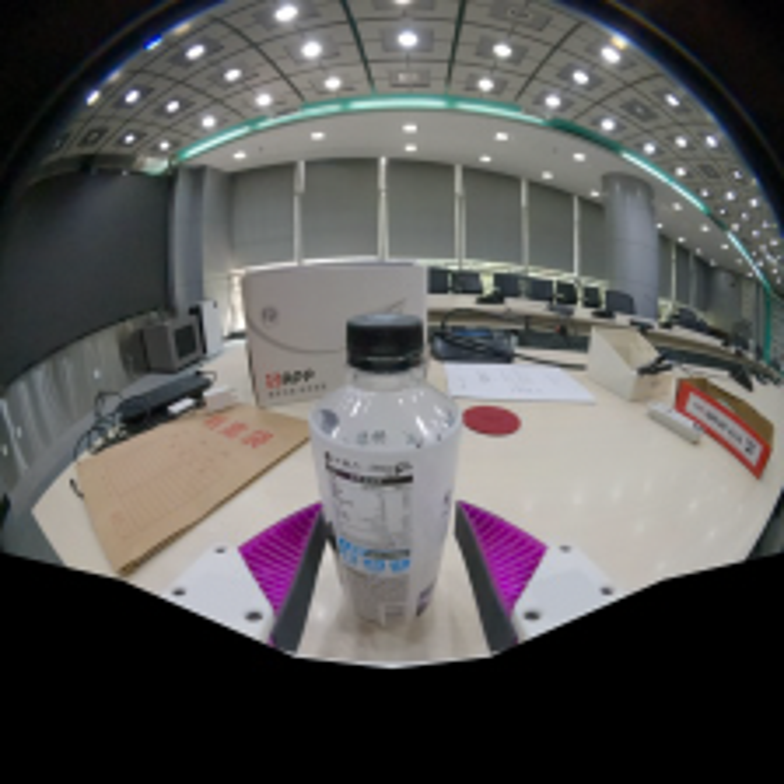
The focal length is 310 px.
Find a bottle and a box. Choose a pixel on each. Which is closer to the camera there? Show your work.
Bottle: at (386, 442), depth: about 10.7 cm
Box: at (295, 316), depth: about 44.7 cm
Compare the depths: 10.7 < 44.7
Closer to the camera: bottle
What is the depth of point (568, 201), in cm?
478.4
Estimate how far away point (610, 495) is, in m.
0.262
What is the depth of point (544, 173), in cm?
394.3
